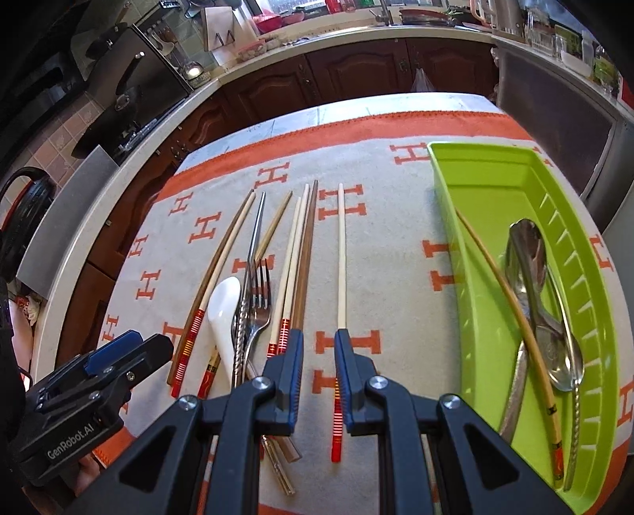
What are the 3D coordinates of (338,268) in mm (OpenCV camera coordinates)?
(16, -4, 193)

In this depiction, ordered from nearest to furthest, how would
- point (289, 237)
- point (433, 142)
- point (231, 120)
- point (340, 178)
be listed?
point (433, 142) → point (289, 237) → point (340, 178) → point (231, 120)

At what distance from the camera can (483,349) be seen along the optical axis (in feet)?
0.416

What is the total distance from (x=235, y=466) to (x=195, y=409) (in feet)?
0.088

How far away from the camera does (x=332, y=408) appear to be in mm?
142

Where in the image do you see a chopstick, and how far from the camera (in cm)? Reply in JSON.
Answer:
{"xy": [341, 277], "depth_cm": 18.8}

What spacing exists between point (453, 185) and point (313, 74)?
2.659 feet

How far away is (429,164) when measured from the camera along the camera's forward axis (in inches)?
8.75

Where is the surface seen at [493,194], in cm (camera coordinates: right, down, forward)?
(17.0, -7.6, 18.0)

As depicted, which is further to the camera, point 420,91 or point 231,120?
point 231,120

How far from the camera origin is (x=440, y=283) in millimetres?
161

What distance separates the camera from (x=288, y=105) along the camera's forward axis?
783mm

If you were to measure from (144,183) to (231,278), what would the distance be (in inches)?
18.10

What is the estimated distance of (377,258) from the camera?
187mm

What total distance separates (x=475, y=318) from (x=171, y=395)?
244 millimetres

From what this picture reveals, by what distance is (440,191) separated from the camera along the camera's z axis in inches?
6.74

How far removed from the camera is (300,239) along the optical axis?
218mm

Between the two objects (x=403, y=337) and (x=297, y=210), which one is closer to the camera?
(x=403, y=337)
